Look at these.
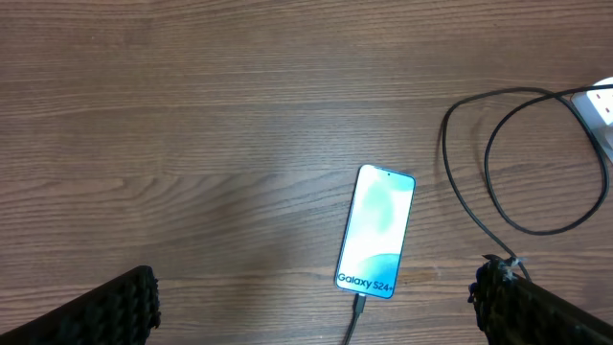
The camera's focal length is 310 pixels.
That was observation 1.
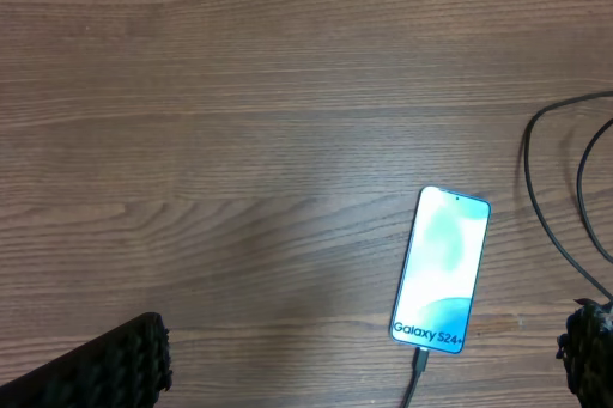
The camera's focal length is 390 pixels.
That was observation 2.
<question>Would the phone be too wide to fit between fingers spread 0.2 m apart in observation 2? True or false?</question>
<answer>false</answer>
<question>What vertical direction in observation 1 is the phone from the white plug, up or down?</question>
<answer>down</answer>
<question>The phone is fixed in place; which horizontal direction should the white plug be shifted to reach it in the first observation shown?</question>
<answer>left</answer>
